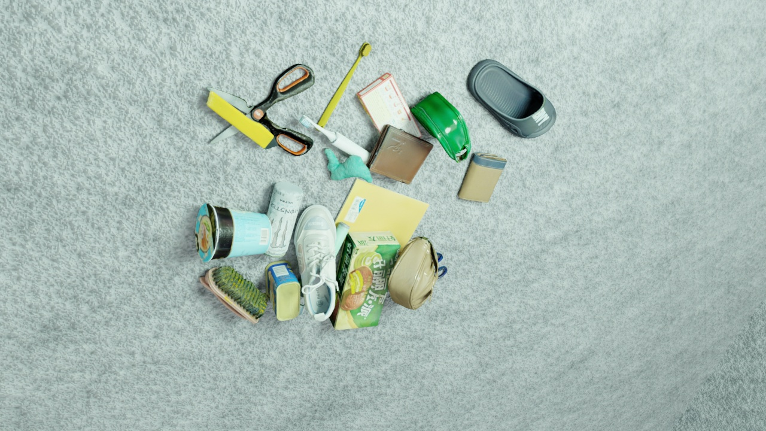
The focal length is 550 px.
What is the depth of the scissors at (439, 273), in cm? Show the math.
Edge pixels: (390, 297), (442, 254)
Actual span across the view ≈ 16.8 cm
Apparent span = √((442 − 390)² + (297 − 254)²) = 67 px
Distance = focal length × actual span ÷ apparent span = 550 × 16.8 ÷ 67 = 137.9 cm
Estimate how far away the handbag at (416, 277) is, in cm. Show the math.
Edge pixels: (427, 238), (397, 303)
Actual span across the view ≈ 16.3 cm
Apparent span = √((427 − 397)² + (303 − 238)²) = 72 px
Distance = focal length × actual span ÷ apparent span = 550 × 16.3 ÷ 72 = 124.5 cm
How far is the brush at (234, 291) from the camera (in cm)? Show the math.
Edge pixels: (208, 270), (262, 315)
Actual span across the view ≈ 14.6 cm
Apparent span = √((262 − 208)² + (315 − 270)²) = 70 px
Distance = focal length × actual span ÷ apparent span = 550 × 14.6 ÷ 70 = 114.7 cm
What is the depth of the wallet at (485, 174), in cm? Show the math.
Edge pixels: (490, 154), (473, 201)
Actual span across the view ≈ 11.8 cm
Apparent span = √((490 − 473)² + (201 − 154)²) = 50 px
Distance = focal length × actual span ÷ apparent span = 550 × 11.8 ÷ 50 = 129.8 cm
